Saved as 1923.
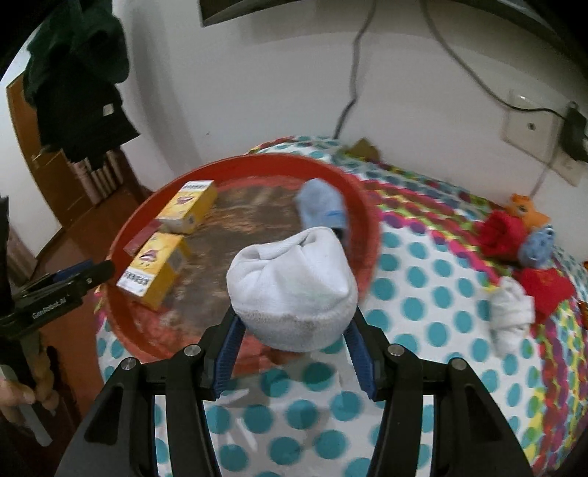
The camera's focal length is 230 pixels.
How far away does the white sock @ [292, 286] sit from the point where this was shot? 89 mm.
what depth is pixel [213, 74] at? 427 mm.
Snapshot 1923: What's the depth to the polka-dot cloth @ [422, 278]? 197 mm.
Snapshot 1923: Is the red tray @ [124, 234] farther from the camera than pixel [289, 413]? Yes.
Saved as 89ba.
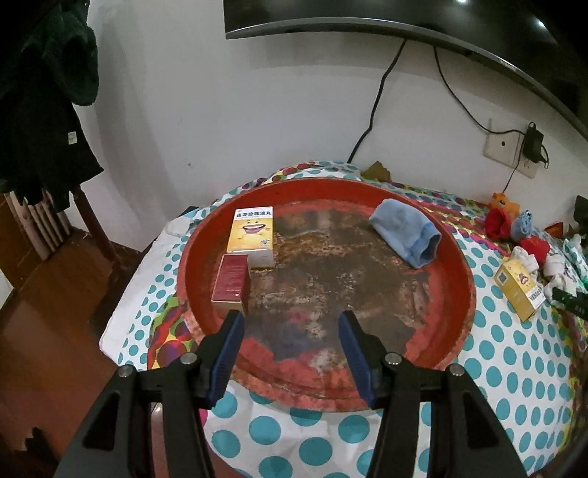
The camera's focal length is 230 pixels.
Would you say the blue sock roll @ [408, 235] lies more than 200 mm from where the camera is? Yes.
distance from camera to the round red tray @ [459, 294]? 189 mm.
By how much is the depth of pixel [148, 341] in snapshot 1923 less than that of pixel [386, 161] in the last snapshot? 238 mm.
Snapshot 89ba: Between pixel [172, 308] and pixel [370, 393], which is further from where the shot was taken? Pixel [172, 308].
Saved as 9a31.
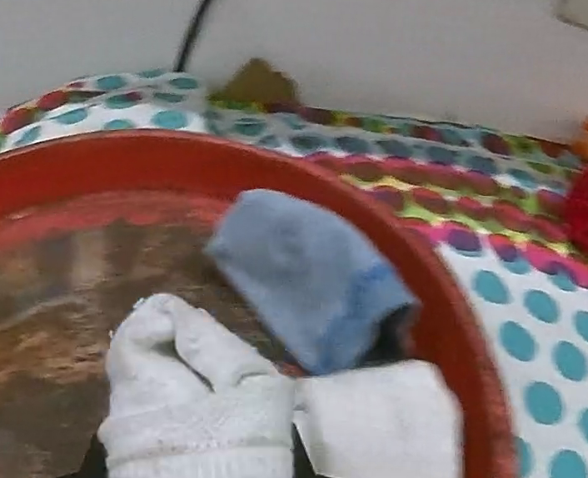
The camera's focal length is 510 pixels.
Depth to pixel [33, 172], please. 267 mm.
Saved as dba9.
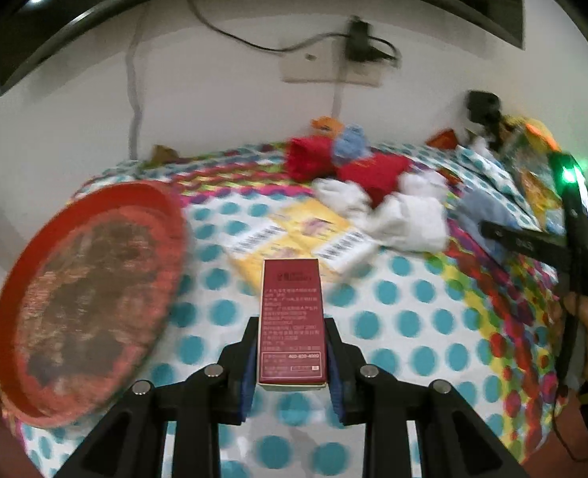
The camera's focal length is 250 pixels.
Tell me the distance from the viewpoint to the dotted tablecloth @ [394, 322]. 175 mm.
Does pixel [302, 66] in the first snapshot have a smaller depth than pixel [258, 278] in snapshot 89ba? No.
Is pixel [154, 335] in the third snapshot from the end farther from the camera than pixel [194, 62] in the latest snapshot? No.
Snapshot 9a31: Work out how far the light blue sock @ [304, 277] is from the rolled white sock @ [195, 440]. 127 mm.
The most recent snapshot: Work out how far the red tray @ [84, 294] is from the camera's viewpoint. 189 mm.
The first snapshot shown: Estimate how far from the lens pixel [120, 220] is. 1418 mm.
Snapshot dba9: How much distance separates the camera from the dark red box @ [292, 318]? 101 mm.
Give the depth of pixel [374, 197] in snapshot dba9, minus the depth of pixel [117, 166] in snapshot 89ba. -433 mm.
